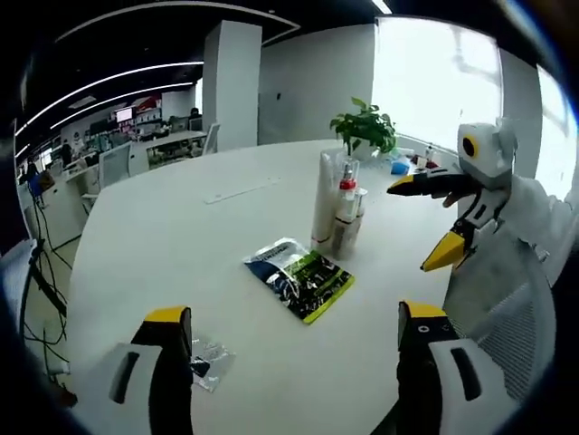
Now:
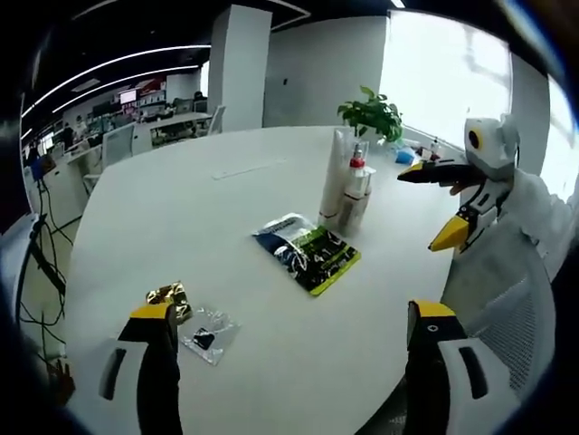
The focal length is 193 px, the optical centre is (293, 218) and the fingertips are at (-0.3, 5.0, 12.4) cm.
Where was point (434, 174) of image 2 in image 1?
[426, 186]
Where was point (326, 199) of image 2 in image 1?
[317, 224]
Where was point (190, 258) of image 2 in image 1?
[185, 286]
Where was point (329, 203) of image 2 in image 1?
[321, 228]
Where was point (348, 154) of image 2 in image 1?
[338, 176]
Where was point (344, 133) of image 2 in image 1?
[331, 155]
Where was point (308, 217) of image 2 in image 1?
[300, 241]
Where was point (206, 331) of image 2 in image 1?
[201, 359]
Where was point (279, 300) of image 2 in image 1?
[272, 329]
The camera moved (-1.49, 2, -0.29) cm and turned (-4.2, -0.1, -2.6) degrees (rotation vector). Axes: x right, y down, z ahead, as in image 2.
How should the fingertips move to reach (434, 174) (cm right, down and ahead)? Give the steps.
In image 1: (426, 186)
Lens distortion: too large to triangulate
Depth by eye ≈ 21.8 cm
Right of the camera ≈ 20.4 cm
Down from the camera ≈ -6.3 cm
From the fingertips = (right, down, depth) - fingertips = (20.4, -6.3, 21.8) - (-0.3, 5.0, 12.4) = (20.7, -11.3, 9.4) cm
If I closed now, would that point be between the fingertips? no
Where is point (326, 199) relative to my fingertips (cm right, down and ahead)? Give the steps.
In image 1: (317, 224)
Lens distortion: small
With the camera's turn undone = (317, 224) rotated by (4.2, 0.1, 2.6) degrees = (317, 211)
Shift in y = 211 - 199 = 12 px
Pixels from centre = 211 - 218 = -7 px
Depth = (focal length × move down - pixels from centre × move ahead) / shift = (193 × 2 - (-7) × (-0.29)) / 12 = (386 - 2.03) / 12 = 383.97 / 12 = 32.0 cm
Right of the camera = (x - centre x) × depth / focal length = (326 - 293) × 32.0 / 193 = 5.5 cm
Down from the camera = (y - centre y) × depth / focal length = (199 - 218) × 32.0 / 193 = -3.2 cm
From the fingertips = (right, down, depth) - fingertips = (5.5, -3.2, 32.0) - (-0.3, 5.0, 12.4) = (5.8, -8.2, 19.6) cm
If I closed now, would that point be between the fingertips? no
